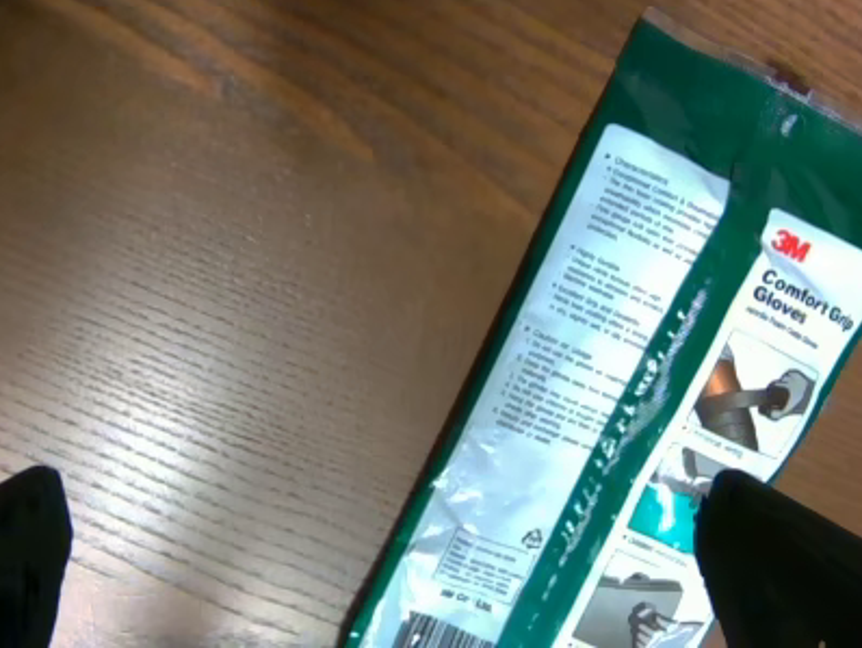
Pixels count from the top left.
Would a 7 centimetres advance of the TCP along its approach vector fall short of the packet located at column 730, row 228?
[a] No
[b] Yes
b
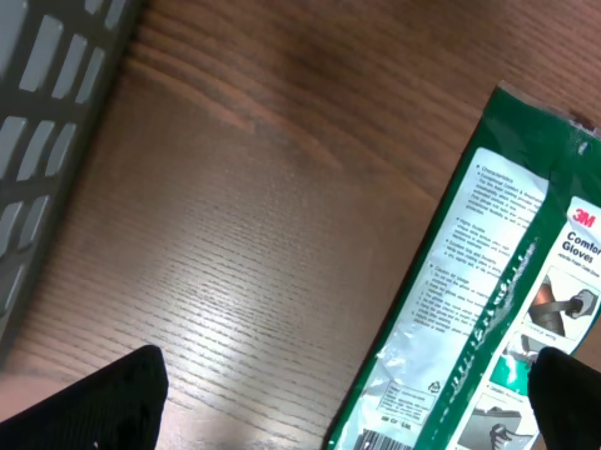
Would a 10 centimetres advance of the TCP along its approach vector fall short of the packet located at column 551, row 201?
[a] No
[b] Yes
b
